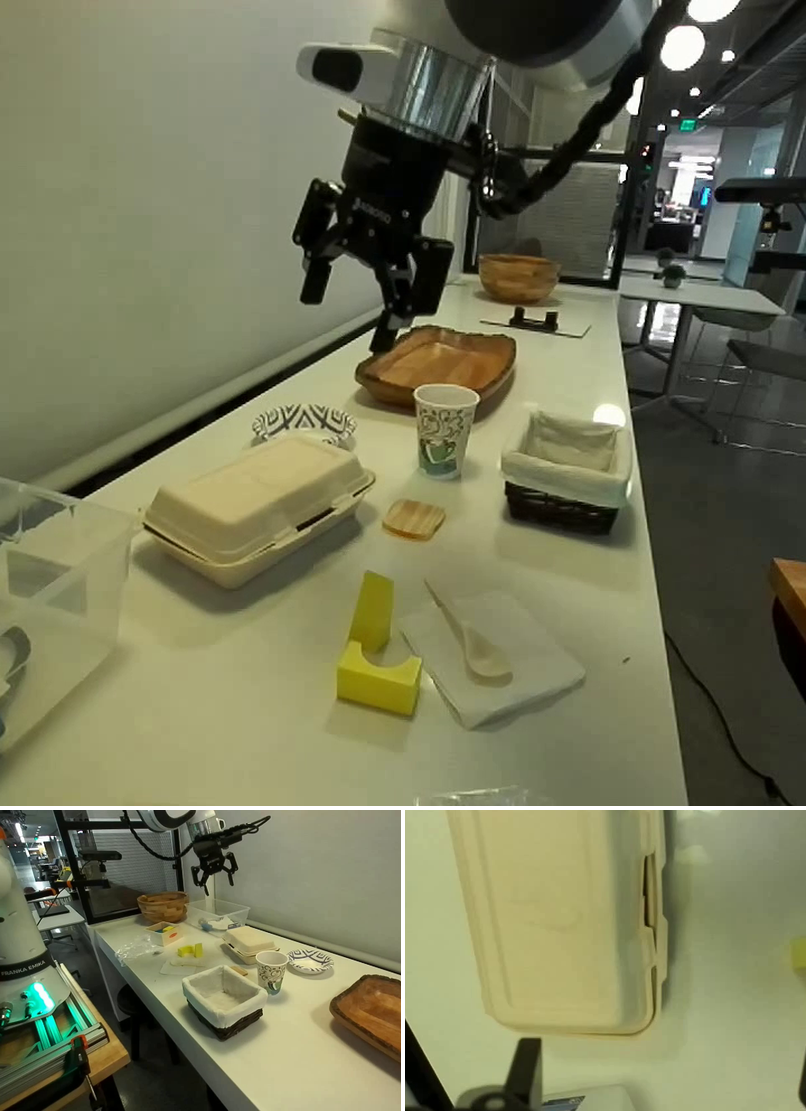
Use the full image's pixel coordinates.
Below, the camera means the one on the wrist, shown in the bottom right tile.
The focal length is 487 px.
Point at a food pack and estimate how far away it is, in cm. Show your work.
Location: (550, 897)
Edge pixels: (464, 900), (663, 900)
Size in pixels = 663 - 464 = 199 px
Actual size ~ 14.5 cm
Distance = focal length * actual size / size in pixels = 487 * 14.5 / 199 = 35.5 cm
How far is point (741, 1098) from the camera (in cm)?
45.4
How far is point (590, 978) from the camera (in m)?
0.352
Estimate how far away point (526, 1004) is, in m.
0.378
